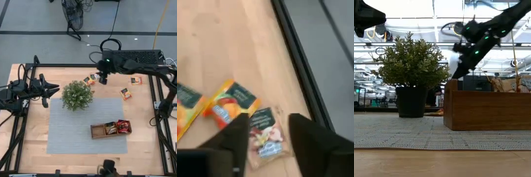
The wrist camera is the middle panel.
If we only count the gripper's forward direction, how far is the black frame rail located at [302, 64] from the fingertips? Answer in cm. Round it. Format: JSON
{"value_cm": 18}
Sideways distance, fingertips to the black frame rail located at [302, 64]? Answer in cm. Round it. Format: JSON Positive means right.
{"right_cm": 7}
